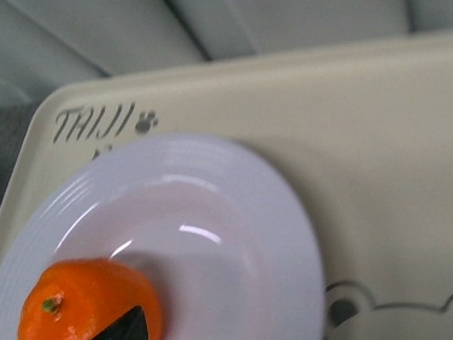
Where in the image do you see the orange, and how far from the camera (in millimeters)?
<70, 308>, 246 mm

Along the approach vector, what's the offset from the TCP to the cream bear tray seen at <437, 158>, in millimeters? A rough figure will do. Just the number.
179

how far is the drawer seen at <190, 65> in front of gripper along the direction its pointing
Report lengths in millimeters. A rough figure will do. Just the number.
No drawer in this image.

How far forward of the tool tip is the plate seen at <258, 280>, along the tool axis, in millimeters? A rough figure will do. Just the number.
149

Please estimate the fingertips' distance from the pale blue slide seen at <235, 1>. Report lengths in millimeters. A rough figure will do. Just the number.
Not found.

